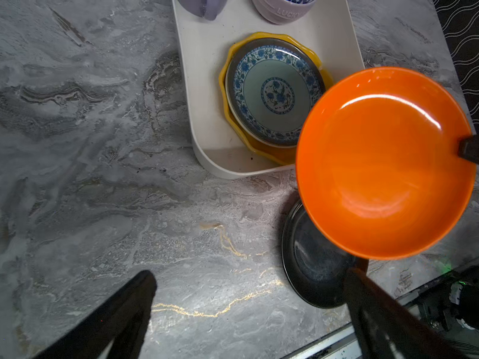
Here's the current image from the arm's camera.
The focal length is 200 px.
Between the teal plate located at (x=274, y=83) and the orange plate located at (x=386, y=181), the one lying at greater depth is the teal plate.
The estimated width of the orange plate located at (x=386, y=181) is 14.4cm.
Relative to the camera, the lilac bowl located at (x=280, y=11) sits at a depth of 29.6cm.
